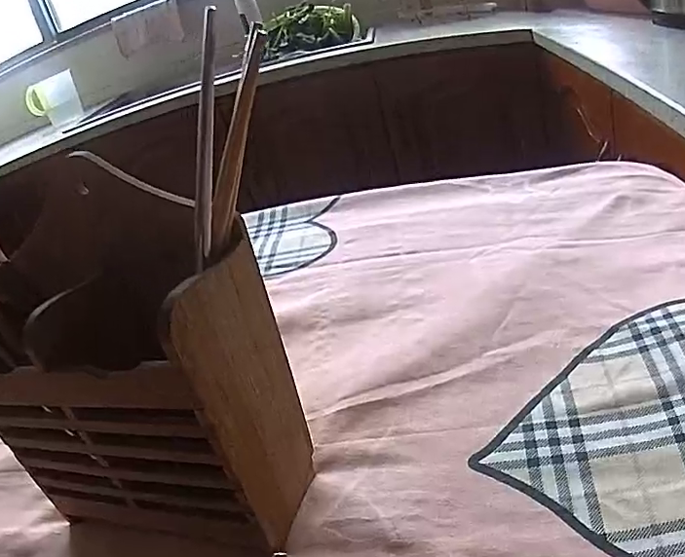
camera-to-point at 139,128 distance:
1.37 m.
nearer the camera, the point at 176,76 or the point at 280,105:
The point at 280,105.
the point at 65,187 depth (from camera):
0.26 m.
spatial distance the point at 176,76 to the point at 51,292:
1.68 m.
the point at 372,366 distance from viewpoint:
0.36 m.
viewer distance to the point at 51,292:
0.28 m.
